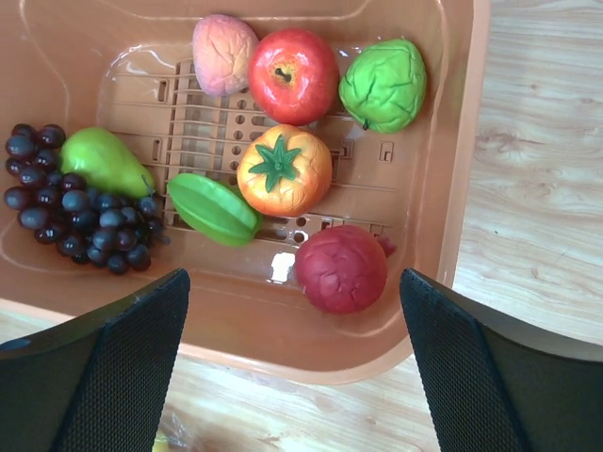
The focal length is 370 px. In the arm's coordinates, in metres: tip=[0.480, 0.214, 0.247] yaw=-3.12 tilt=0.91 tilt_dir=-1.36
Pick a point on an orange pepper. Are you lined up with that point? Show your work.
Orange pepper: pixel (285, 169)
Spot straight below the gripper: (332, 257)
Gap right in the image ~ -0.043 m
Gap up in the image ~ 0.068 m
Image right, in the arm's axes = (cos(yaw), sin(yaw)) = (cos(-3.12), sin(-3.12)) = (-1.000, -0.022)
Image up, in the arm's axes = (-sin(yaw), cos(yaw)) = (0.022, -1.000)
Move = gap right * image right + gap up * image up = -0.043 * (-1.000, -0.022) + 0.068 * (0.022, -1.000) = (0.044, -0.067) m
Target = tip + move = (0.480, 0.214) + (0.044, -0.067) = (0.524, 0.147) m
Distance to move = sqrt(0.044**2 + (-0.067)**2) = 0.080 m
Lined up (within 0.02 m)? 0.080 >= 0.02, so no
